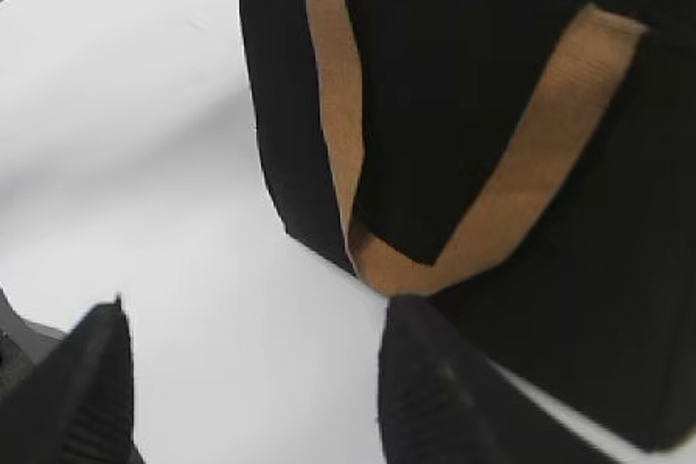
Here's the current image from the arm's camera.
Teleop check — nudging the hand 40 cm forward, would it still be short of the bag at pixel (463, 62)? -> no
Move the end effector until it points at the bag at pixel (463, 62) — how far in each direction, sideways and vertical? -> Shift 8.3 cm right and 0.1 cm up.
